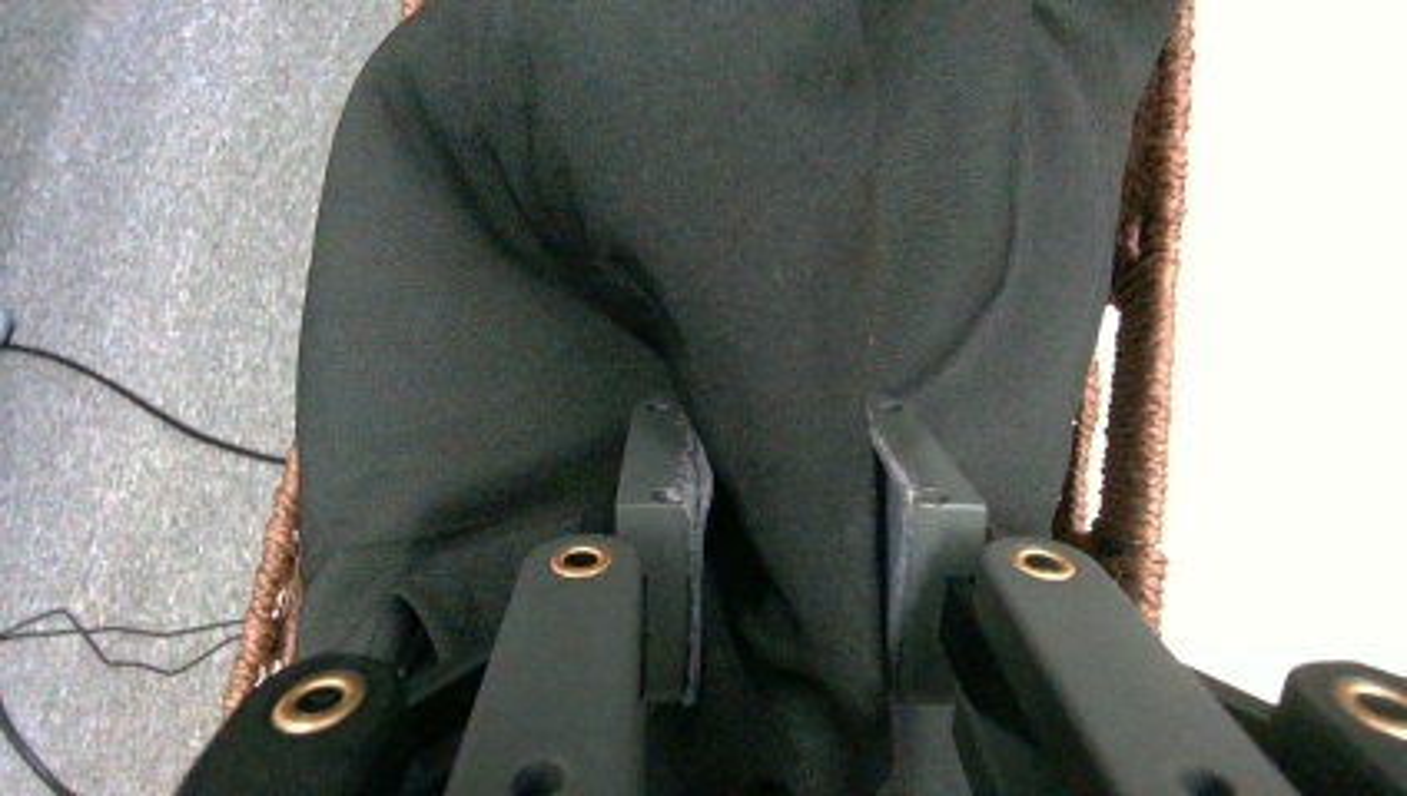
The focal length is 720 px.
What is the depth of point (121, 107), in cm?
126.2
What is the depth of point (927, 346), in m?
0.098
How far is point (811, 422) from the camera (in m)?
0.081
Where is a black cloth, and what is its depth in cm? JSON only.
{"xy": [754, 207], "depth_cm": 7.8}
